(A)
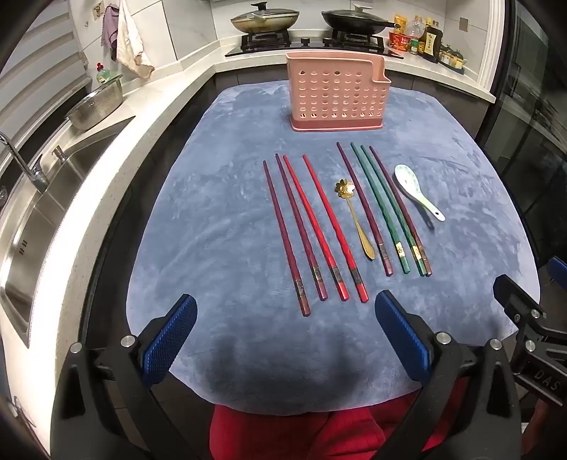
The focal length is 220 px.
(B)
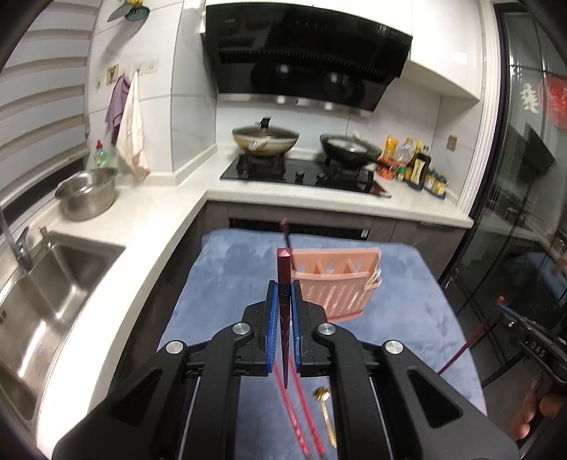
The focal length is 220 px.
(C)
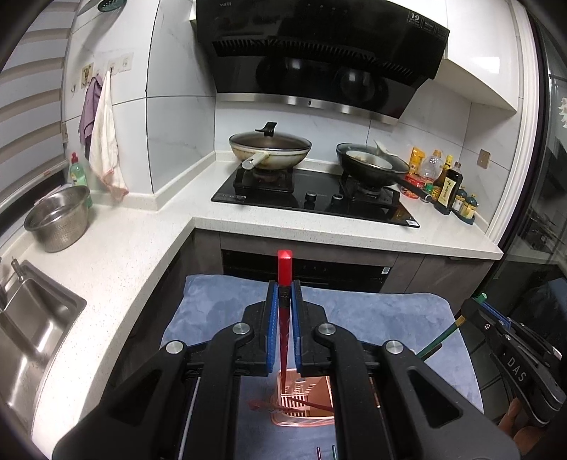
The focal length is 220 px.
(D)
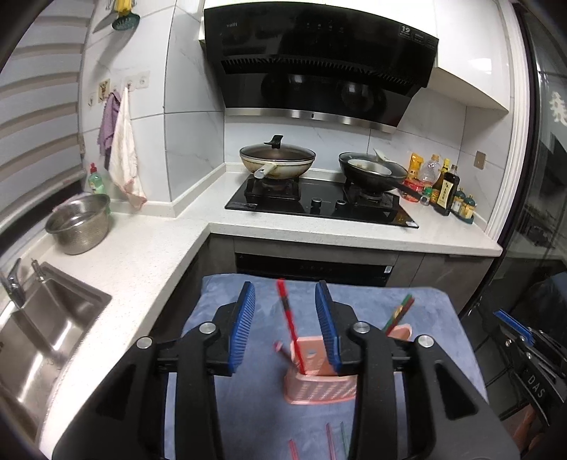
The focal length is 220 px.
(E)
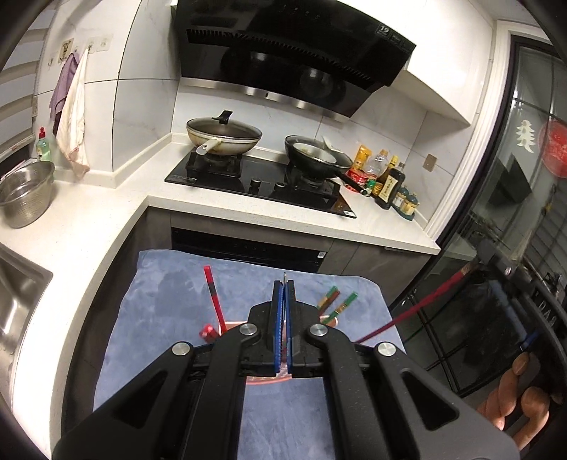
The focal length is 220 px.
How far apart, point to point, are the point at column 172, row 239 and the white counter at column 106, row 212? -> 11 inches.
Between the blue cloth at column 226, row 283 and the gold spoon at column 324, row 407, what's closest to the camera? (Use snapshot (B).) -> The gold spoon.
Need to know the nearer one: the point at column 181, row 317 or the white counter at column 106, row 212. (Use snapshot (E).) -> The point at column 181, row 317.
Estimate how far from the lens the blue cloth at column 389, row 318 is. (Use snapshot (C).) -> 17 inches.
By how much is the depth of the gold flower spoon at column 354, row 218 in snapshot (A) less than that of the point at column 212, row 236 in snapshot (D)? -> 18 inches.
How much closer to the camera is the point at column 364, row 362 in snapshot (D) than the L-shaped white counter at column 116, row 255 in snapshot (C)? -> 14 inches.
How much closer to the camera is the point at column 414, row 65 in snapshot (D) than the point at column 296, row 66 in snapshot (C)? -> 7 inches.
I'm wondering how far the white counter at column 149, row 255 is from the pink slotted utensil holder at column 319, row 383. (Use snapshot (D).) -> 20 inches.
